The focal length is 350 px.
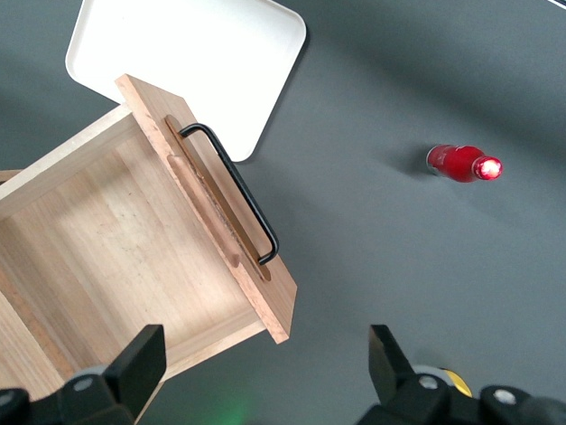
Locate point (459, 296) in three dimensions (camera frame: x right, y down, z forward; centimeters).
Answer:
(32.8, 15.6, 64.2)

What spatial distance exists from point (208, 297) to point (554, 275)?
0.605 metres

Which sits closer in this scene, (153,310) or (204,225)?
(204,225)

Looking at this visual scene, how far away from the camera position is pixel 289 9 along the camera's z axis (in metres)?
0.583

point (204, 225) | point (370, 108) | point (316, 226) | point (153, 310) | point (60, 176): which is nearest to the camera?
point (204, 225)

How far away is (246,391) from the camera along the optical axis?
2.411 feet

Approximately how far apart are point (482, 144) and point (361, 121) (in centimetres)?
20.9

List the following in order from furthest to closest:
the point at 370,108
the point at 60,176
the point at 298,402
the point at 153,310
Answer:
the point at 298,402
the point at 370,108
the point at 153,310
the point at 60,176

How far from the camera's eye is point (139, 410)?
0.118m

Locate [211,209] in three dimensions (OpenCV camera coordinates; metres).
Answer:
(-0.073, -0.003, 0.356)

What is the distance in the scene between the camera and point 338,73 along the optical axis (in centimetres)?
59.5

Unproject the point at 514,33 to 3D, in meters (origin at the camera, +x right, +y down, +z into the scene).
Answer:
(0.373, -0.289, 0.552)

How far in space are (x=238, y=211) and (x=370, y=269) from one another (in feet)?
1.134

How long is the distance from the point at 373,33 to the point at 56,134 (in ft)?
2.025

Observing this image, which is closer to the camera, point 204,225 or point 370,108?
point 204,225

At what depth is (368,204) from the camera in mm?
631

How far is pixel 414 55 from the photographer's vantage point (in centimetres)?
57.6

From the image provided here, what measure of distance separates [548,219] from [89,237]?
73.6cm

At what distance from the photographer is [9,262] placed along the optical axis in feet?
1.486

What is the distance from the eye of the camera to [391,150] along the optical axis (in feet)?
1.996

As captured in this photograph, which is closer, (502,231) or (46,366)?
(46,366)

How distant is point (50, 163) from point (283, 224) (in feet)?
1.258

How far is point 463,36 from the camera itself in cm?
56.2
